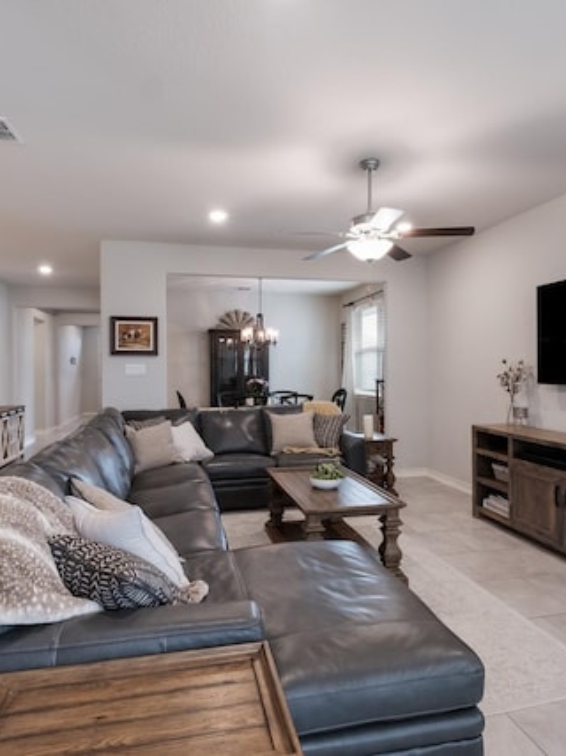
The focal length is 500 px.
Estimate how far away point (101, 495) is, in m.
2.110
